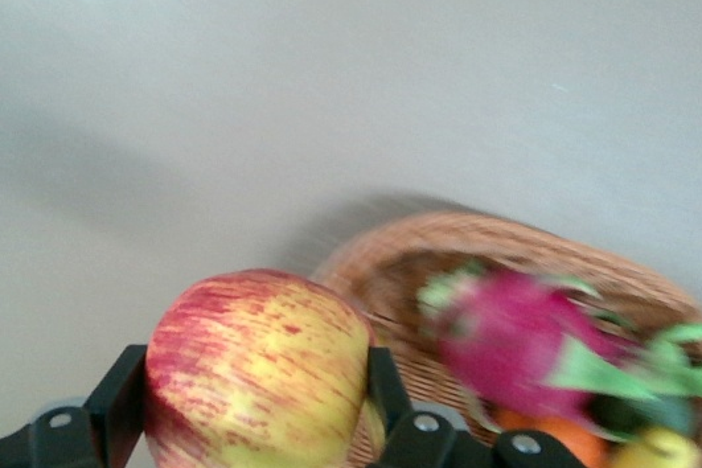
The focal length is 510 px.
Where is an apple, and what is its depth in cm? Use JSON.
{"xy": [257, 360], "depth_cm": 12.3}
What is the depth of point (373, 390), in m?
0.14
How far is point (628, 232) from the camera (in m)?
0.43
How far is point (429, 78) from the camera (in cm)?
41.5
